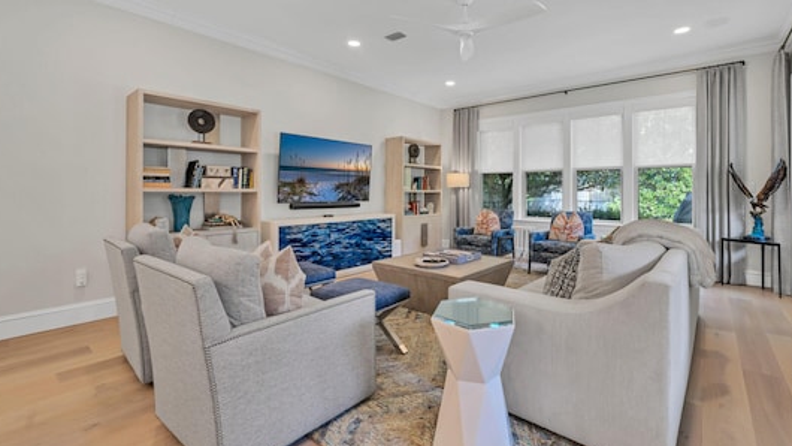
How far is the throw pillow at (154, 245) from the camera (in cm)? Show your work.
Endpoints: (127, 235), (176, 249)
Physical size ≈ 27.9 cm
Size in pixels = √((176 - 127)² + (249 - 235)²) = 51 px
Focal length ≈ 360 px
Distance from the camera = focal length × physical size / size in pixels = 360 × 27.9 / 51 = 196.9 cm
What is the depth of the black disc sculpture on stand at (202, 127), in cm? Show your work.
Endpoints: (201, 108), (202, 141)
Physical size ≈ 31.7 cm
Size in pixels = √((202 - 201)² + (141 - 108)²) = 33 px
Distance from the camera = focal length × physical size / size in pixels = 360 × 31.7 / 33 = 345.8 cm
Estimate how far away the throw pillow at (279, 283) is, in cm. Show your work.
Endpoints: (268, 241), (283, 313)
Physical size ≈ 33.1 cm
Size in pixels = √((283 - 268)² + (313 - 241)²) = 74 px
Distance from the camera = focal length × physical size / size in pixels = 360 × 33.1 / 74 = 161.0 cm
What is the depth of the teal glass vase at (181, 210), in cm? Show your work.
Endpoints: (179, 193), (179, 231)
Physical size ≈ 35.5 cm
Size in pixels = 231 - 193 = 38 px
Distance from the camera = focal length × physical size / size in pixels = 360 × 35.5 / 38 = 336.3 cm
